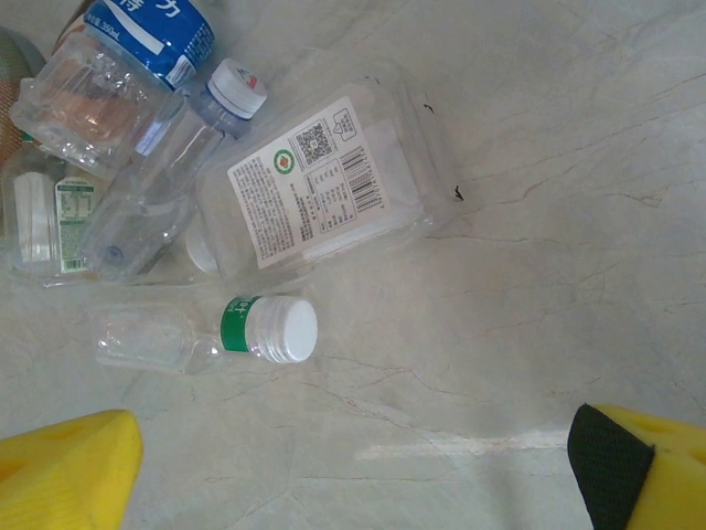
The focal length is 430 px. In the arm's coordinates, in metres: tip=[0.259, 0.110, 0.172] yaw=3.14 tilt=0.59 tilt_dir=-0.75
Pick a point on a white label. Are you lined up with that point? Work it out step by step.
White label: pixel (310, 187)
Going straight down, the gripper lands at: (483, 309)
Offset right in the picture ≈ -0.077 m
Offset up in the picture ≈ 0.067 m
Picture right, in the arm's axes = (cos(yaw), sin(yaw)) = (cos(3.14), sin(3.14)) = (-1.000, 0.002)
Picture up, in the arm's axes = (-sin(yaw), cos(yaw)) = (-0.002, -1.000)
Move = offset right × picture right + offset up × picture up = -0.077 × (-1.000, 0.002) + 0.067 × (-0.002, -1.000) = (0.077, -0.067) m
Goal = tip + move = (0.259, 0.110) + (0.077, -0.067) = (0.336, 0.043) m
Distance to move = √(0.077² + (-0.067)²) = 0.102 m
Lined up (within 0.02 m)? 0.102 ≥ 0.02, so no
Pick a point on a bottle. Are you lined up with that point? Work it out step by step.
Bottle: pixel (89, 105)
Going straight down, the gripper lands at: (483, 309)
Offset right in the picture ≈ -0.217 m
Offset up in the picture ≈ 0.123 m
Picture right, in the arm's axes = (cos(yaw), sin(yaw)) = (cos(3.14), sin(3.14)) = (-1.000, 0.002)
Picture up, in the arm's axes = (-sin(yaw), cos(yaw)) = (-0.002, -1.000)
Move = offset right × picture right + offset up × picture up = -0.217 × (-1.000, 0.002) + 0.123 × (-0.002, -1.000) = (0.217, -0.123) m
Goal = tip + move = (0.259, 0.110) + (0.217, -0.123) = (0.476, -0.013) m
Distance to move = √(0.217² + (-0.123)²) = 0.249 m
Lined up (within 0.02 m)? 0.249 ≥ 0.02, so no
